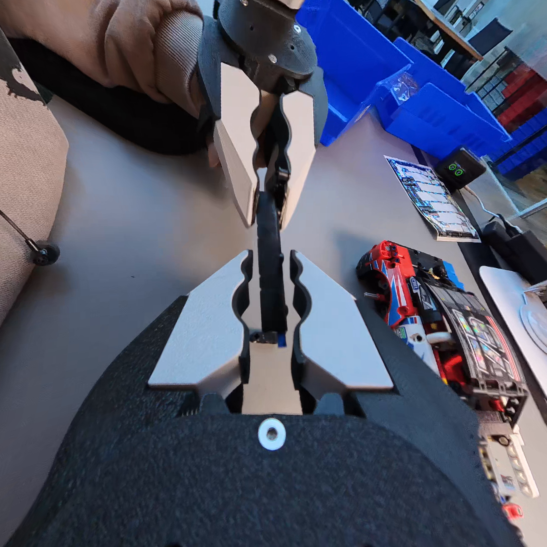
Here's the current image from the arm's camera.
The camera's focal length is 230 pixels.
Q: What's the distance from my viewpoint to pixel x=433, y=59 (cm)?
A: 253.3
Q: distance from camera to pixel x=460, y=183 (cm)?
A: 51.5
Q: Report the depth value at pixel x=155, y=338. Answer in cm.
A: 7.6
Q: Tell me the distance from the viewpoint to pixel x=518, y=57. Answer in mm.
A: 3450
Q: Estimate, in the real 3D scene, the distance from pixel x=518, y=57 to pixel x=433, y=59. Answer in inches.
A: 90.9
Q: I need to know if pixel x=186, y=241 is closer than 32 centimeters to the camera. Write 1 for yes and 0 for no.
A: 1
